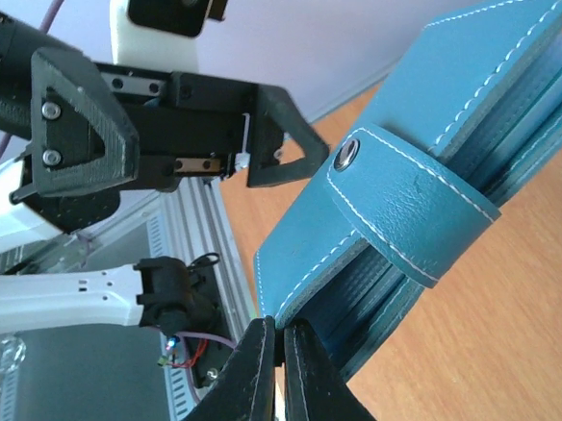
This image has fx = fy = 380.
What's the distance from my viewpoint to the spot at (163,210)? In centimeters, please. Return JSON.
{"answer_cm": 75.0}
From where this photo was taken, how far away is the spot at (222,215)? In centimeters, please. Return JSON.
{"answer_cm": 67.8}
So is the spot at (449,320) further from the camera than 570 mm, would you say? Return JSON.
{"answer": false}
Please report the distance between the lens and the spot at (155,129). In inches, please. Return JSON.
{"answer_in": 8.4}
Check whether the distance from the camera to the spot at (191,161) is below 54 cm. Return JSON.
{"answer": true}
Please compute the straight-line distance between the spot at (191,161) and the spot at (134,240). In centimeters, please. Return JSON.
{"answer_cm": 57.0}
